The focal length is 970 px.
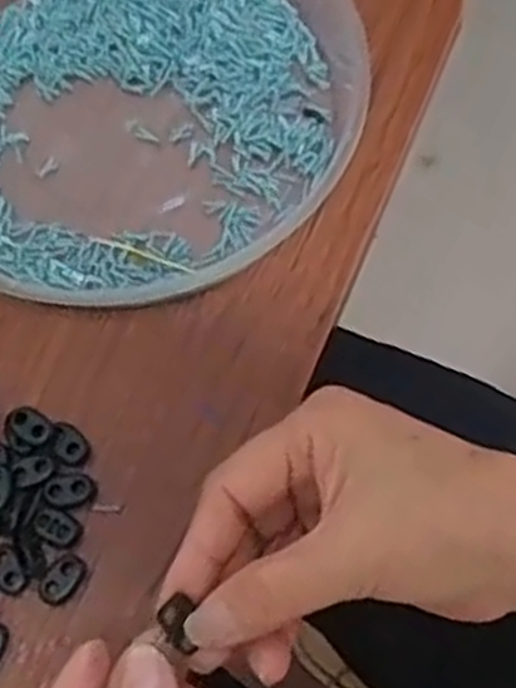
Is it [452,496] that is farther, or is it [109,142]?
[109,142]

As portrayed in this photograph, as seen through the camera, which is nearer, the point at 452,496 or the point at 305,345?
the point at 452,496

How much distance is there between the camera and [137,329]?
450 mm

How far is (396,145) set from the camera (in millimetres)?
477

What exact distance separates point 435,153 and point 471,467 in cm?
88.1

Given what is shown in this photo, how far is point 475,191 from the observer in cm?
113.5

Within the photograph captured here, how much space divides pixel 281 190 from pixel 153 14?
12.6 centimetres

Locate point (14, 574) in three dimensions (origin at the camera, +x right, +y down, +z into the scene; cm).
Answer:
(-10.1, 9.6, 39.8)

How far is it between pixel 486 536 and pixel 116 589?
0.588ft

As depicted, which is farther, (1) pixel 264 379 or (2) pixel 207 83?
(2) pixel 207 83

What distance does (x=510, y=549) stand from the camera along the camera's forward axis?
0.278 meters

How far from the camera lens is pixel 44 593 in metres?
0.395

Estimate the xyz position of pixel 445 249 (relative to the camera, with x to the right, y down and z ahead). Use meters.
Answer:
(0.224, -0.113, 1.169)

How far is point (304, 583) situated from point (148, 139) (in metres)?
0.282

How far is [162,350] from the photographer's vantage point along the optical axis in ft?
1.459

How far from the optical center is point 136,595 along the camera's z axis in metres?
0.396

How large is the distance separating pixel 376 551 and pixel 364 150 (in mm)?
240

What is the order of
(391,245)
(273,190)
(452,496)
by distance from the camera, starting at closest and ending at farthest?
1. (452,496)
2. (273,190)
3. (391,245)

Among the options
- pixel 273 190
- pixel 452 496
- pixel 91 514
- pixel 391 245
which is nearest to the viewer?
pixel 452 496

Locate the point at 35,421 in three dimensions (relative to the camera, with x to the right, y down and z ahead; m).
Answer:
(-0.096, 0.033, 0.418)

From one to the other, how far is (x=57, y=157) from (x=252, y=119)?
0.325 ft

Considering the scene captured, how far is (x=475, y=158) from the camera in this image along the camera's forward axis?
3.687 ft

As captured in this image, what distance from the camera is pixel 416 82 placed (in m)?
0.494
